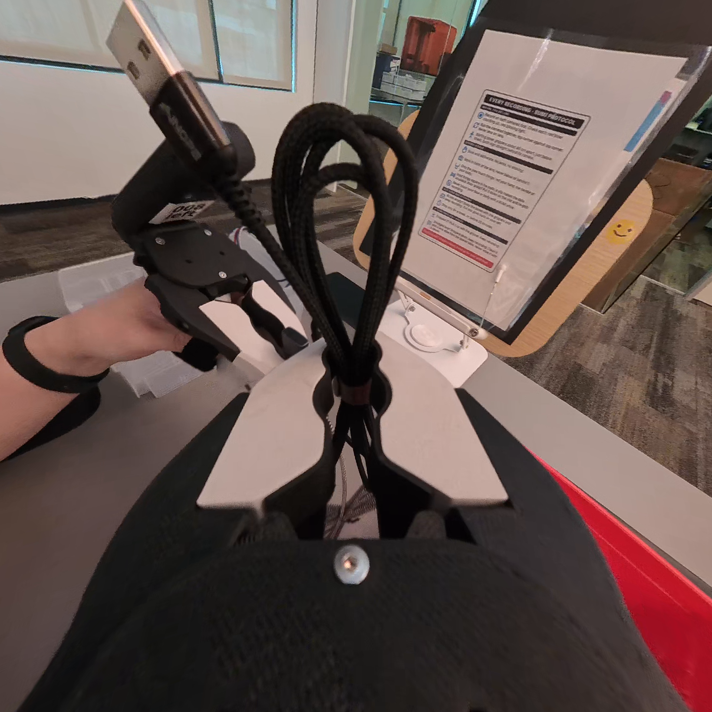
deeper of the surface at column 285, row 80 and the surface at column 637, row 580 = The surface at column 285, row 80.
est. distance the surface at column 179, row 316 to the surface at column 49, row 68 = 2845 mm.
less depth (the surface at column 179, row 316 vs the surface at column 17, row 680) = The surface at column 179, row 316.
more remote of the surface at column 49, row 68 and the surface at column 266, row 56 = The surface at column 266, row 56.
